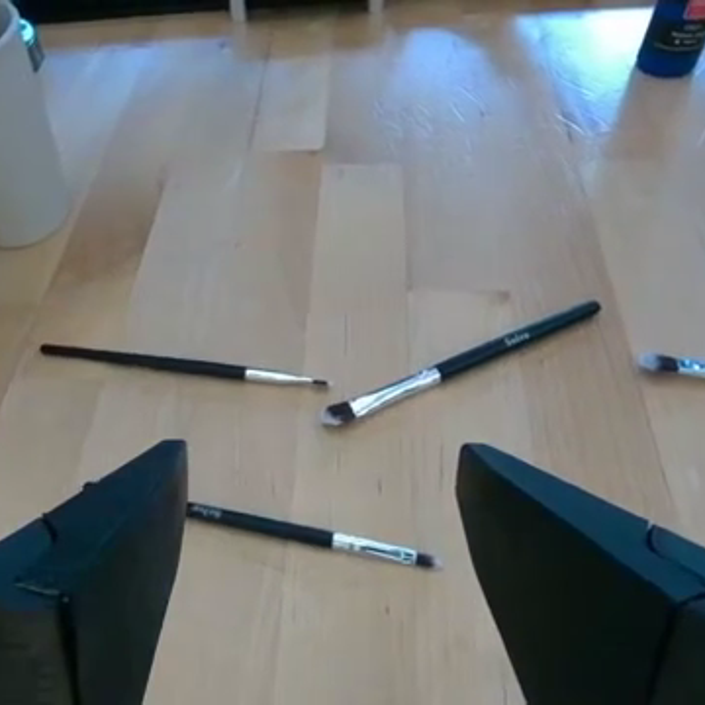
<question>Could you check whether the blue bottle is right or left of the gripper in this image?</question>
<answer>right</answer>
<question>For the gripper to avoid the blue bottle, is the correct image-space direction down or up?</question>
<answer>down</answer>
